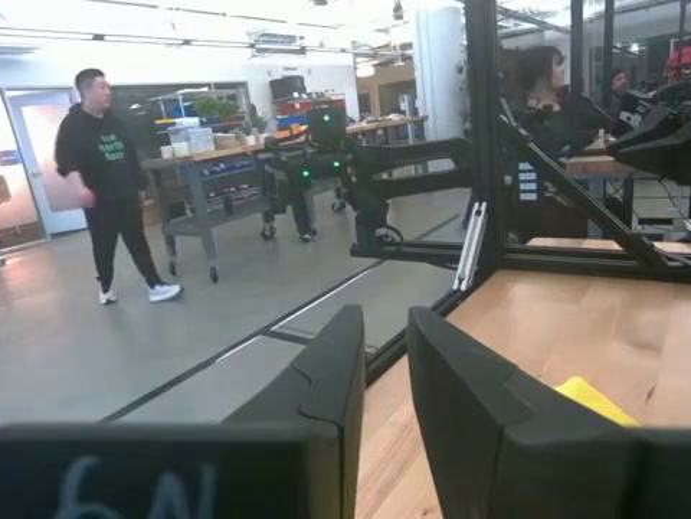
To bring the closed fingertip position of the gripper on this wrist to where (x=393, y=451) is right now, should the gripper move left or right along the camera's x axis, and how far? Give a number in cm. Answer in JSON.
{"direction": "right", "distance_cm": 3.2}

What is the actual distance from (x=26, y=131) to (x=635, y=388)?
20.802ft

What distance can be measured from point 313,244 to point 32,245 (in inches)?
135.98

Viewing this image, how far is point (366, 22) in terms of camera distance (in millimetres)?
5557

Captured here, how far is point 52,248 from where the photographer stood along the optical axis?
529.4cm

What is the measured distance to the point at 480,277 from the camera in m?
0.75

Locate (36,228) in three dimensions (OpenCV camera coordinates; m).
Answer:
(-3.539, -0.354, 5.253)

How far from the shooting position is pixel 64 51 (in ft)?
17.24

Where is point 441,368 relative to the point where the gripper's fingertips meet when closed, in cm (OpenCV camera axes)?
(0.9, 0.1, -2.7)

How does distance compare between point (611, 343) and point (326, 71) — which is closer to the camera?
point (611, 343)

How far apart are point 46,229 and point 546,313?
602.0 cm

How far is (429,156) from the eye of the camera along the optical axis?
0.76m

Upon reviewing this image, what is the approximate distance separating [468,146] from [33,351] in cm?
317.7

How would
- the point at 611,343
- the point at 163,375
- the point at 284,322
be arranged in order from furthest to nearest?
the point at 284,322
the point at 163,375
the point at 611,343

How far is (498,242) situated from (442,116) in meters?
4.69

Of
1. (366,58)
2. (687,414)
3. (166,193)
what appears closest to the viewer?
(687,414)

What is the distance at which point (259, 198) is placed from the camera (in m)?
4.54

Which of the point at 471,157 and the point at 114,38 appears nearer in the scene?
the point at 471,157

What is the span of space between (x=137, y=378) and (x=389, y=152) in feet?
7.00

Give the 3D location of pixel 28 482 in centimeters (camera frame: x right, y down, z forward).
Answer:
(-2.4, 1.7, 3.5)

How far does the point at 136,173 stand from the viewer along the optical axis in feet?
10.61

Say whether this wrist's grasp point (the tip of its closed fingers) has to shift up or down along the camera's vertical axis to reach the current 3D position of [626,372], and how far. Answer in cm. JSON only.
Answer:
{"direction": "down", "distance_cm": 9.1}

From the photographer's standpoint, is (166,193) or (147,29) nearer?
(166,193)

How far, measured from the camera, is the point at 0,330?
335.8cm

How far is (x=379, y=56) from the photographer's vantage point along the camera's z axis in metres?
5.59

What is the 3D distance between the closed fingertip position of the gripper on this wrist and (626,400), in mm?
403

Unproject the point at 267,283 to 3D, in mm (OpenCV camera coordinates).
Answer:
(-605, 182, 3601)
